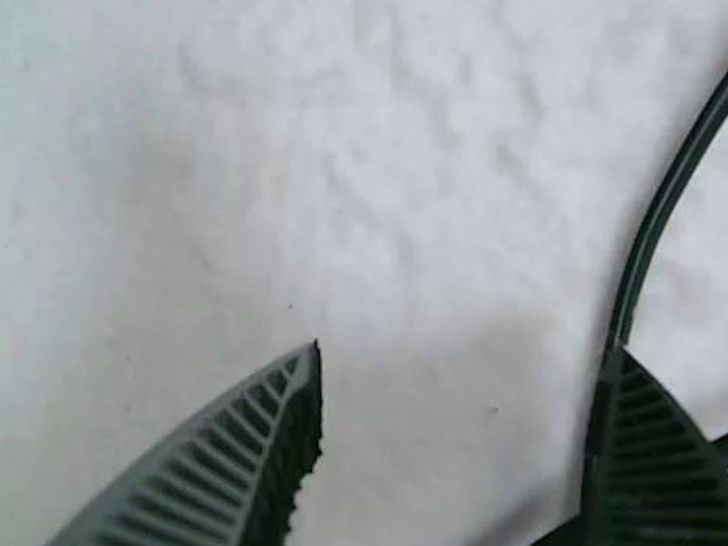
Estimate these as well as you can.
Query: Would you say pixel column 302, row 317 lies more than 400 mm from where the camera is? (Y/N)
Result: N
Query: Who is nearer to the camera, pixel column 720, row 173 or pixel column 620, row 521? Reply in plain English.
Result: Depth-wise, of pixel column 720, row 173 and pixel column 620, row 521, the nearer is pixel column 620, row 521.
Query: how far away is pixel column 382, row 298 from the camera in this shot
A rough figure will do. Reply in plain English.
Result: Pixel column 382, row 298 appears at a camera distance of 153 mm.
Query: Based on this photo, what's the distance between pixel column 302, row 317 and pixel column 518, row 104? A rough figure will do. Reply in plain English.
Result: As the crow flies, pixel column 302, row 317 to pixel column 518, row 104 is 66 mm.
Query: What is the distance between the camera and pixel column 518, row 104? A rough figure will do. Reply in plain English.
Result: Along the camera's viewing axis, pixel column 518, row 104 is 148 mm out.
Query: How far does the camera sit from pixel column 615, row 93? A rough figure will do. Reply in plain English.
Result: The distance from the camera to pixel column 615, row 93 is 142 mm.
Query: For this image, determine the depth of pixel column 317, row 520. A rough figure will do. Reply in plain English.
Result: Along the camera's viewing axis, pixel column 317, row 520 is 152 mm out.
